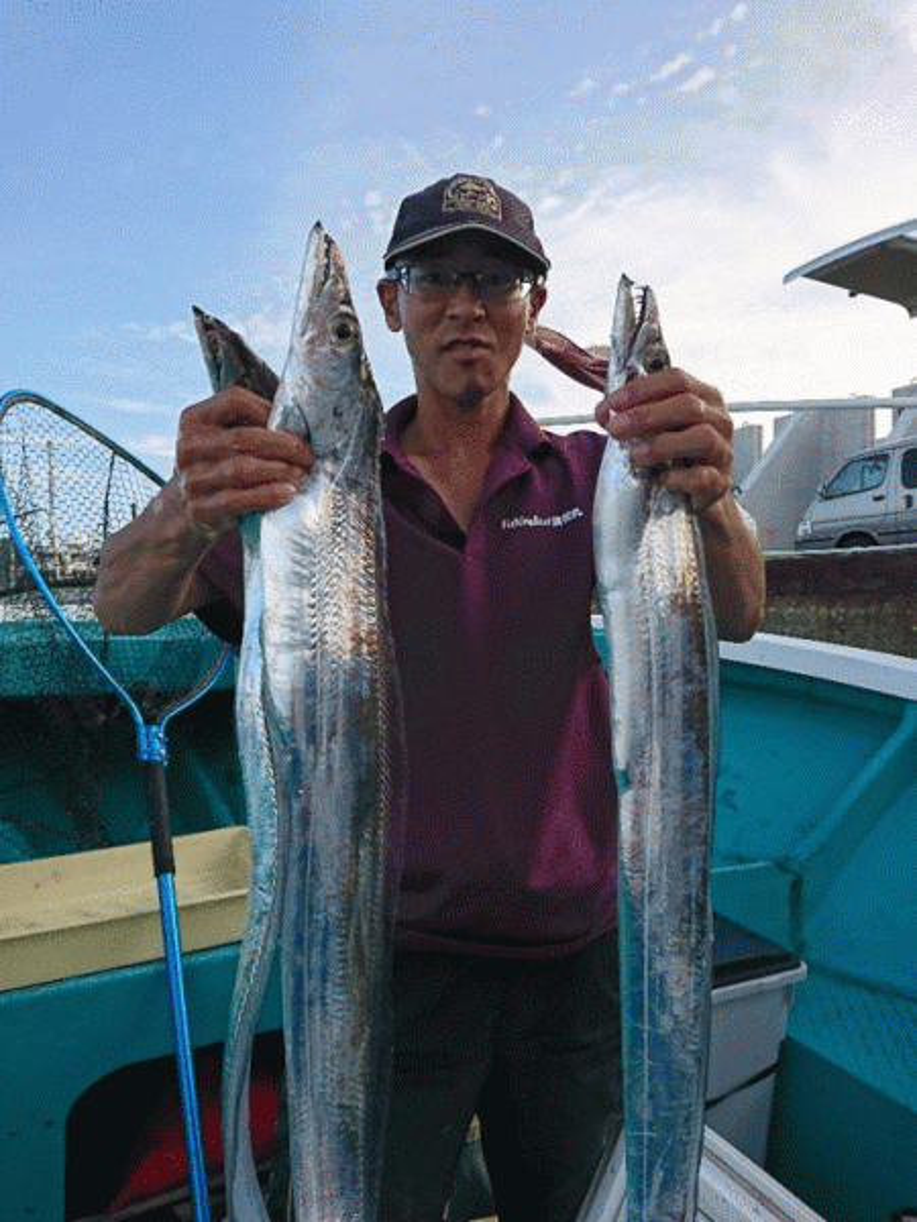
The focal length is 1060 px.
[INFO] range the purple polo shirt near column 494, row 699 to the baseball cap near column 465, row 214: 51 centimetres
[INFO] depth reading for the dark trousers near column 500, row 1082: 123 centimetres
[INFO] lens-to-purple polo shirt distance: 113 centimetres
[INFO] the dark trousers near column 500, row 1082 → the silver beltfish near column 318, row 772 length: 62 centimetres
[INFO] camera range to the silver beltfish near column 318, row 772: 80 centimetres
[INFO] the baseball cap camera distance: 112 centimetres
